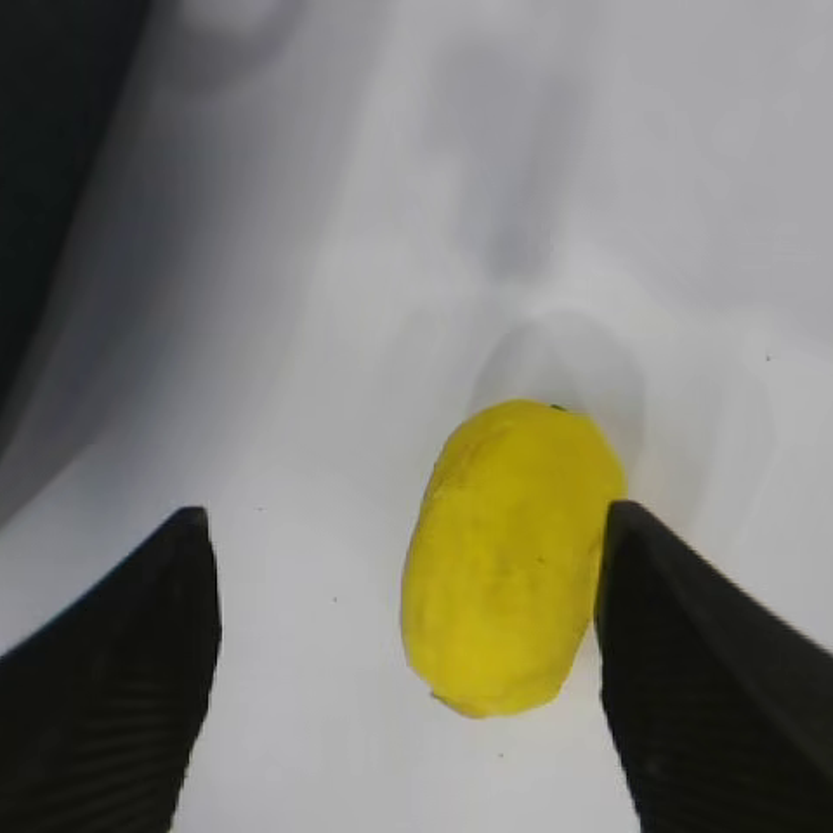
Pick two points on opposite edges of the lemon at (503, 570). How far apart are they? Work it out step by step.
True size ≈ 6.7 cm
Endpoints: (465, 716), (548, 405)
Size in the image = √((548 - 465)² + (716 - 405)²) = 322 px
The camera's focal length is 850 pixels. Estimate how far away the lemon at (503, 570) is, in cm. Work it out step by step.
Distance = focal length · true size / size in the image = 850 · 6.7 / 322 = 17.7 cm
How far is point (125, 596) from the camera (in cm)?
9.1
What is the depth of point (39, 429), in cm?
27.4
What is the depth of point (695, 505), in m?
0.201
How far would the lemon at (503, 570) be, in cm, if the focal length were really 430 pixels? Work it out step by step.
Distance = focal length · true size / size in the image = 430 · 6.7 / 322 = 8.9 cm
